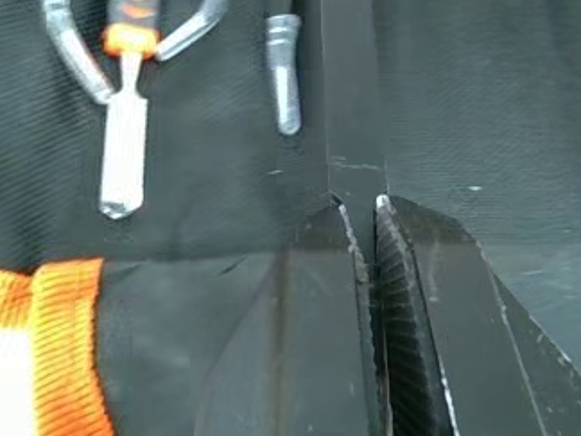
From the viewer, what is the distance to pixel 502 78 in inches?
5.79

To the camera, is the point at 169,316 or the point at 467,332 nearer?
the point at 467,332

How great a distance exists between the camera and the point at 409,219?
0.088m

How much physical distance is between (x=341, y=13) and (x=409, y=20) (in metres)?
0.031

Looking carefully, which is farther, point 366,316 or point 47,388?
point 47,388

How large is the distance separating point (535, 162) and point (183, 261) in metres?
0.072

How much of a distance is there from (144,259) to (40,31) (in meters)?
0.050

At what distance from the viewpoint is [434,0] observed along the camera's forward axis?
0.501 ft

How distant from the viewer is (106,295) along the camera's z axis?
0.121m

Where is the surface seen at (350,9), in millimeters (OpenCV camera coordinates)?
(11, -38, 126)

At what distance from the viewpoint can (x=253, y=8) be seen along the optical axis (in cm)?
15.0

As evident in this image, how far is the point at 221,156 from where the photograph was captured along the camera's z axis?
0.450 feet

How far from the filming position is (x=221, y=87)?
5.62 inches

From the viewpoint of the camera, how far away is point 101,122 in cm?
13.6

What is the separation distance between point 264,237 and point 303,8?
5.3 cm

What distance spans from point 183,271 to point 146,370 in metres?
0.018

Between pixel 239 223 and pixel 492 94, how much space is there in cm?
6.0

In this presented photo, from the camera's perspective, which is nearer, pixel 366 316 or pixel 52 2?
pixel 366 316

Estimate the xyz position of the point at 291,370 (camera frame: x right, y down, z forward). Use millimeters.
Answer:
(0, 13, 64)

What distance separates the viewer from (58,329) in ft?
0.387

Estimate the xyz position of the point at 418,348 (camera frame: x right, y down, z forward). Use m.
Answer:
(0.012, 0.012, 0.069)
